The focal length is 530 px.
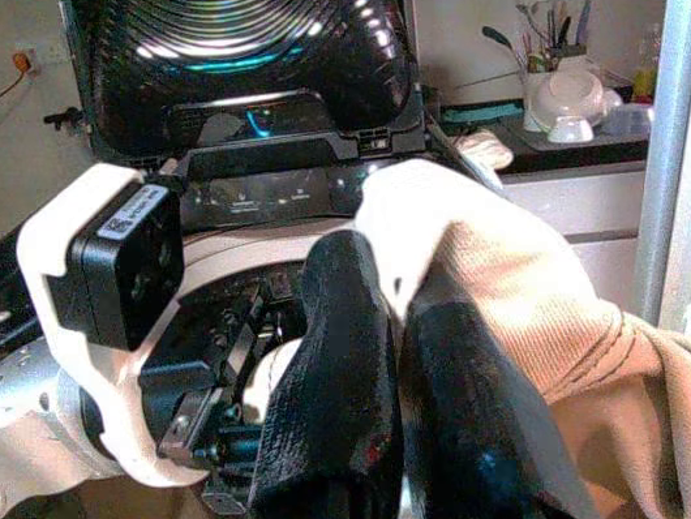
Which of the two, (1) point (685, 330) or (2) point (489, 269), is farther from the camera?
(1) point (685, 330)

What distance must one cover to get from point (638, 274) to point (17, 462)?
15.15 inches

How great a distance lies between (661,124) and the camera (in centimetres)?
32.6

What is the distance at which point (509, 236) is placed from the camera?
9.3 cm

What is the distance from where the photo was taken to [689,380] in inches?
3.74

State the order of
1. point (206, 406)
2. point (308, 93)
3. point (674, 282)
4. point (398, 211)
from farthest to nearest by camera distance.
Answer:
point (308, 93) → point (674, 282) → point (206, 406) → point (398, 211)

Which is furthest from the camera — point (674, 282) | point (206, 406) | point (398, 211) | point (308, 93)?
point (308, 93)

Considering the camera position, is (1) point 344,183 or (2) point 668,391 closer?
(2) point 668,391

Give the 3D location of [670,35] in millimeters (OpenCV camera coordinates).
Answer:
(191, -131, 301)

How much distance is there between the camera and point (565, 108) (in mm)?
1000

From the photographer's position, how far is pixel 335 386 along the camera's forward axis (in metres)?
0.06

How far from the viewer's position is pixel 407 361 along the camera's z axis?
7.3 cm

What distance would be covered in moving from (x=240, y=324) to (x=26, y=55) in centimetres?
113.9

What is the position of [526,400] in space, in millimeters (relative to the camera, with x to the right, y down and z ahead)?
(21, 16, 61)

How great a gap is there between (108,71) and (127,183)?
570 millimetres

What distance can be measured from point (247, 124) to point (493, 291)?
2.113 ft

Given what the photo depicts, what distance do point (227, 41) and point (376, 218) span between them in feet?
2.02

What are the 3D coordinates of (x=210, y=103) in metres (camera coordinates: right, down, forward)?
(-0.173, -0.199, 0.660)

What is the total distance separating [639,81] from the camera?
111.6cm

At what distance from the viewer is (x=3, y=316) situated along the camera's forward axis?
0.45 meters

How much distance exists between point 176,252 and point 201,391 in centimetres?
4.8

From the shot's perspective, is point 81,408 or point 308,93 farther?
point 308,93

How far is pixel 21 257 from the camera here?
0.14 metres
